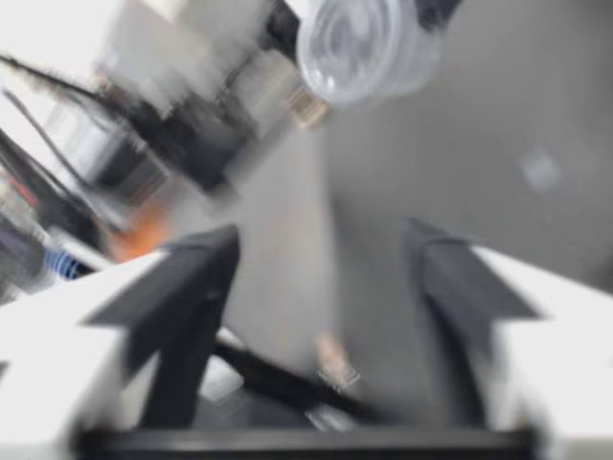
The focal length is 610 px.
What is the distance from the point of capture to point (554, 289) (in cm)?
7.9

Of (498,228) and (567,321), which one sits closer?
(567,321)

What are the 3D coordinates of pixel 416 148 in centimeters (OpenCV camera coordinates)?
(9.1, -7.3, 49.2)

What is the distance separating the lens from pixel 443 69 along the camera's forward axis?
51.3 cm

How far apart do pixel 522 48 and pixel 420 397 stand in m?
0.256

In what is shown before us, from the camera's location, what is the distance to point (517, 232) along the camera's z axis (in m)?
0.373

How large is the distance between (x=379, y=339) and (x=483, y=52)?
23.5cm

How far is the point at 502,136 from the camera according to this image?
0.417 m

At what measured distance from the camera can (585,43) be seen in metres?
0.398

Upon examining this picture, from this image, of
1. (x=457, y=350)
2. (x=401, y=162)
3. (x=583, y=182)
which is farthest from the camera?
(x=401, y=162)

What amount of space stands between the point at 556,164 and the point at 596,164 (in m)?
0.027

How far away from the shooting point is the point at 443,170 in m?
0.453

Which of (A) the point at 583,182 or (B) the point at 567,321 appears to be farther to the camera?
(A) the point at 583,182

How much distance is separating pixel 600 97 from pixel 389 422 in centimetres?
24.0

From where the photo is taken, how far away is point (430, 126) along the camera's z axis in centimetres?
48.8

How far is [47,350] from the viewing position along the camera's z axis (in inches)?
2.55

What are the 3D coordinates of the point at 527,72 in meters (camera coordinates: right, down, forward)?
(0.155, -0.115, 0.422)

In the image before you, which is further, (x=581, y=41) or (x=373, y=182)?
(x=373, y=182)

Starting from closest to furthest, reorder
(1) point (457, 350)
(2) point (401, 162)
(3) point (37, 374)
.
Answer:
(3) point (37, 374), (1) point (457, 350), (2) point (401, 162)

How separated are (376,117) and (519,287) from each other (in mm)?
503

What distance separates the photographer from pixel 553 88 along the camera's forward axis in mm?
396

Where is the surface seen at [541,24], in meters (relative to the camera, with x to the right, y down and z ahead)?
(0.170, -0.153, 0.434)

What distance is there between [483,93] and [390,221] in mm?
118
